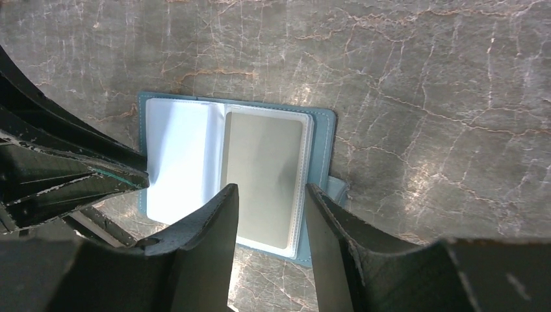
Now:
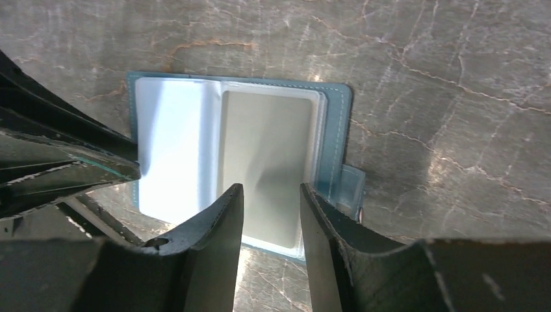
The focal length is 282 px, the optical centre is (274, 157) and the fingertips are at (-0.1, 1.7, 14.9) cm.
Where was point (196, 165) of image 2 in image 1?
[203, 177]
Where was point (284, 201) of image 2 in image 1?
[280, 206]
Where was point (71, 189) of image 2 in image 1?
[88, 198]
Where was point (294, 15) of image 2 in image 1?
[289, 50]
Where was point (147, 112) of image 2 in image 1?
[157, 129]
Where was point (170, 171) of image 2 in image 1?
[179, 184]
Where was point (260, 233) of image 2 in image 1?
[258, 235]
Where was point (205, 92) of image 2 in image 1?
[210, 113]
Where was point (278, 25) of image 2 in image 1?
[275, 58]
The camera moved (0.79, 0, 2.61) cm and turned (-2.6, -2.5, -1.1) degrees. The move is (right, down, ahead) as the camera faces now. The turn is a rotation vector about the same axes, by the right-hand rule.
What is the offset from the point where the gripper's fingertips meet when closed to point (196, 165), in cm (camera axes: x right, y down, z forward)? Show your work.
In image 1: (203, 177)
Lens distortion: small
Corrected for the turn = (203, 177) rotated by (2.6, 2.5, 1.1) degrees = (216, 163)
Disparity in x = 216 - 196 = 20 px
Pixels from centre = 216 - 274 = -58 px
Depth = (focal length · move right - pixels from centre · move ahead) / disparity = (282 · 0.79 - (-58) · 2.61) / 20 = (222.78 - (-151.38)) / 20 = 374.16 / 20 = 18.7 cm
Right of the camera = (x - centre x) · depth / focal length = (196 - 274) · 18.7 / 282 = -5.2 cm
Down from the camera = (y - centre y) · depth / focal length = (165 - 157) · 18.7 / 282 = 0.5 cm
From the fingertips = (right, down, depth) - fingertips = (-5.2, 0.5, 18.7) - (-0.1, 1.7, 14.9) = (-5.1, -1.2, 3.8) cm
Between the fingers? no
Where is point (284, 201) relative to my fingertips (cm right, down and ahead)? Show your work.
In image 1: (280, 206)
Lens distortion: small
Corrected for the turn = (280, 206) rotated by (2.6, 2.5, 1.1) degrees = (291, 193)
Disparity in y = 193 - 201 = -8 px, too small to triangulate
Depth ≈ 16.1 cm
Right of the camera = (x - centre x) · depth / focal length = (284 - 274) · 16.1 / 282 = 0.6 cm
Down from the camera = (y - centre y) · depth / focal length = (201 - 157) · 16.1 / 282 = 2.5 cm
From the fingertips = (right, down, depth) - fingertips = (0.6, 2.5, 16.1) - (-0.1, 1.7, 14.9) = (0.7, 0.8, 1.2) cm
Between the fingers? maybe
